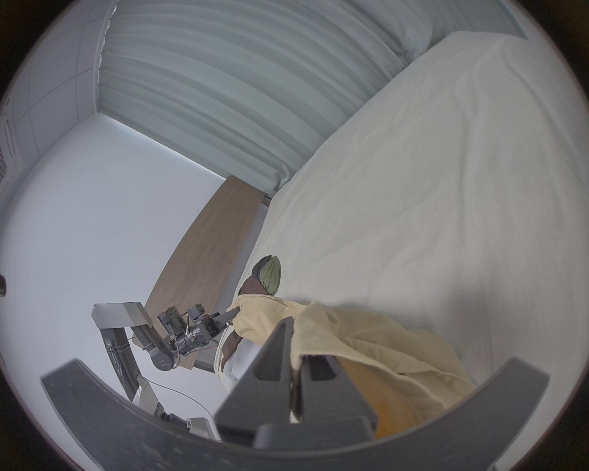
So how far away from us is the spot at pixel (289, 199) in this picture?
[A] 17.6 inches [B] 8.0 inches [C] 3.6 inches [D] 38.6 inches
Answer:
D
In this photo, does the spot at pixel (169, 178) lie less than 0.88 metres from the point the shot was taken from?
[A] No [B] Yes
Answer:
A
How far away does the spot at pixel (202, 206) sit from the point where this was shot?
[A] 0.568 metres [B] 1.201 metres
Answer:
B
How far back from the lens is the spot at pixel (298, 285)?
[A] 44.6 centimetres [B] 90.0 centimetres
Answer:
A
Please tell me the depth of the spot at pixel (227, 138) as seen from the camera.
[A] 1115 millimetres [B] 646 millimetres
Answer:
A
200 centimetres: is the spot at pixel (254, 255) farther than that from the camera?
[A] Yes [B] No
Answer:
B
